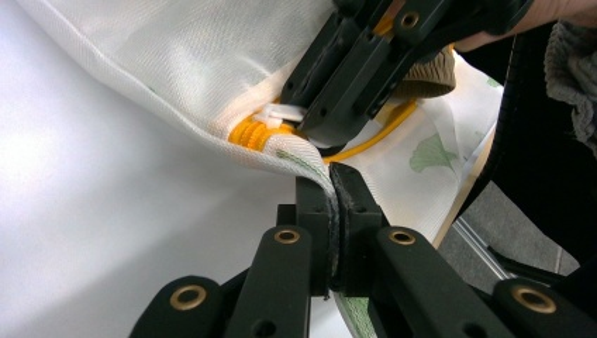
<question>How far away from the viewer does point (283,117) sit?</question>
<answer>approximately 0.142m</answer>
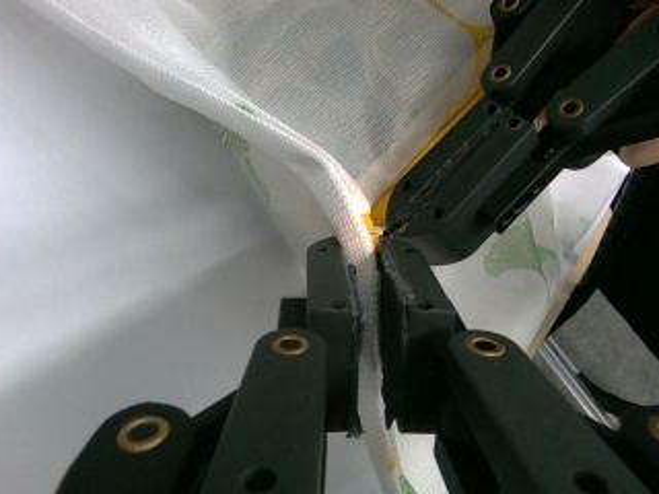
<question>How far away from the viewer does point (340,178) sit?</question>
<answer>approximately 0.099m</answer>
